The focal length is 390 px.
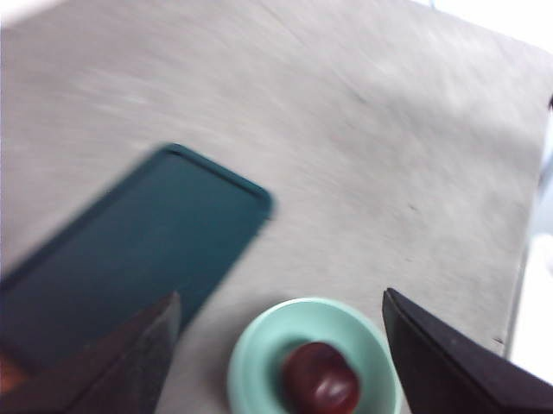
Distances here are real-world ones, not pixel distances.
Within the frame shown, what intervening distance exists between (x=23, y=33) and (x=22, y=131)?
8.74 inches

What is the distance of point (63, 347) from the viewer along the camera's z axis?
0.32m

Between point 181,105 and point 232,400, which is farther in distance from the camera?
point 181,105

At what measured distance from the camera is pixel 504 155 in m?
0.53

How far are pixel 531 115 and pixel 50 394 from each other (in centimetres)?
69.1

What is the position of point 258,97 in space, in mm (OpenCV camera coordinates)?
(-34, -156, 552)

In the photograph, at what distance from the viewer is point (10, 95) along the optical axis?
1.641 feet

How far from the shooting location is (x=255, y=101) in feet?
1.79

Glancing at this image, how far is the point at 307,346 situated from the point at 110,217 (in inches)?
9.41

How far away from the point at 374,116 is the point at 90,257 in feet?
1.31

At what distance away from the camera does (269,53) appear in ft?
2.03

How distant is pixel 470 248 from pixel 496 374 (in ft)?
1.29

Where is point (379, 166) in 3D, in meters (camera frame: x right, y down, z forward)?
(0.121, -0.051, 0.493)

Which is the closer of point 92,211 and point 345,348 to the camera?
point 345,348

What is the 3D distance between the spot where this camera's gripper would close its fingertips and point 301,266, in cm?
27.4

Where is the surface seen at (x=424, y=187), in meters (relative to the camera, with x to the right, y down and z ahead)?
(0.172, -0.025, 0.479)

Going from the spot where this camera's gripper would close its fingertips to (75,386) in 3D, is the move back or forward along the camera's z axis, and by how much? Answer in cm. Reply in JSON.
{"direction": "back", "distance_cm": 5.0}

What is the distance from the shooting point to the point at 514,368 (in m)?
0.08

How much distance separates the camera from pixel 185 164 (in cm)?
45.7

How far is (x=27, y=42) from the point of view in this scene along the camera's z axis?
57.0cm

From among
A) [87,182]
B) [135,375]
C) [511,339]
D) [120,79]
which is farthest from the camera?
[120,79]

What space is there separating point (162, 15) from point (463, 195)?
546 mm

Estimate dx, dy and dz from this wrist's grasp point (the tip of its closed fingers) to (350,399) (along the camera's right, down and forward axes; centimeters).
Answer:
(4.8, 11.0, 16.3)

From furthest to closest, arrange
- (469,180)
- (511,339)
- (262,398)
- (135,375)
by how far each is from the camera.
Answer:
(469,180) > (511,339) > (262,398) > (135,375)

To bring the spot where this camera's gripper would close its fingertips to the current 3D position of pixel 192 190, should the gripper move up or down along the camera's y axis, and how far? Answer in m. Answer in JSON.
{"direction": "up", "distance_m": 0.049}

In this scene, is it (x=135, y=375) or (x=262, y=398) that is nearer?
(x=135, y=375)

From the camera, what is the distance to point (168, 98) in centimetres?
52.9
